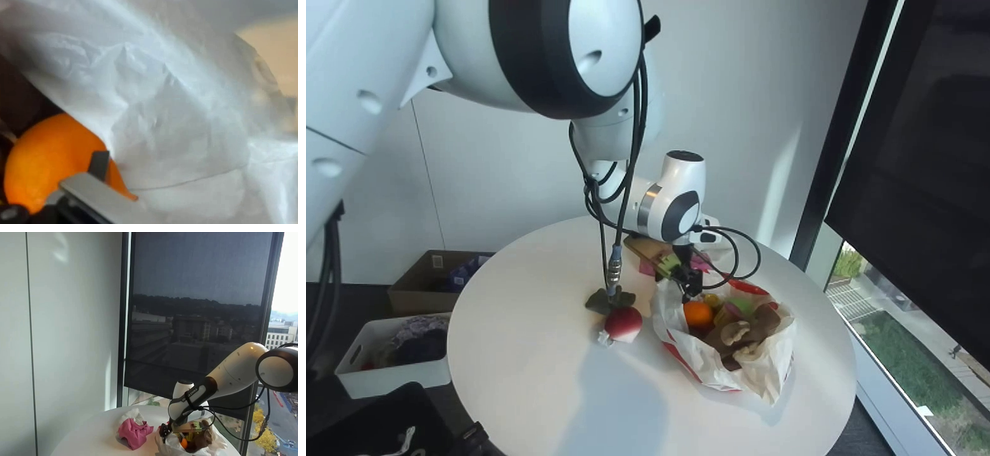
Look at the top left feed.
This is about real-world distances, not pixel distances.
> Please give distance of the spot at pixel [19, 219] from the spot at pixel [225, 127]. Tell me briefly.
Close to 10 centimetres.
> Judging by depth only, is the spot at pixel [208, 77] nearer to the viewer than the orange at [48, 156]? Reply YES or NO.
YES
> Is the spot at pixel [294, 85] farther from the camera than the spot at pixel [179, 190], or is it the other way around? Answer in a sentence.
The spot at pixel [294, 85], it's more distant.
> Which one's nearer, the spot at pixel [225, 127] or the spot at pixel [19, 219]? Answer in a sentence.
The spot at pixel [19, 219] is closest.
